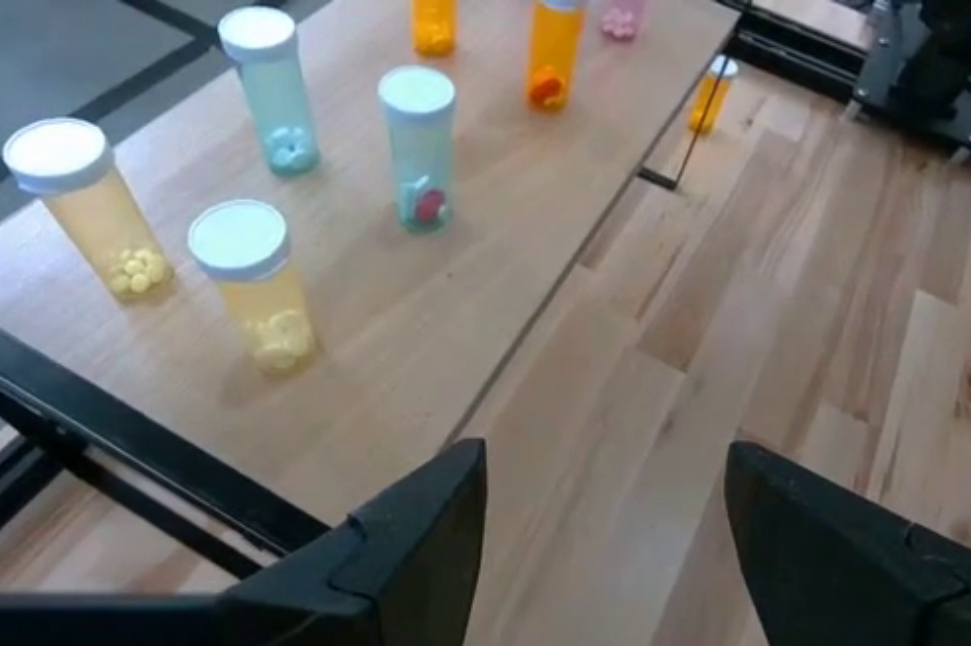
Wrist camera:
(1) How far are the pincers' tips from the white cap @ column 56, row 155, in centimeters? Digits only.
Solution: 19.4
(2) How far does the hand have to reach forward to get level with the yellow medicine bottle @ column 236, row 238, in centimeters? Digits only.
Solution: 8.5
(3) teleop check: sideways distance from claw to the yellow medicine bottle @ column 236, row 238, in centimeters? Digits only. Use signs: + is right.
Solution: -10.2
(4) In the gripper's camera frame: up or down to point at the yellow medicine bottle @ column 236, row 238?
Solution: up
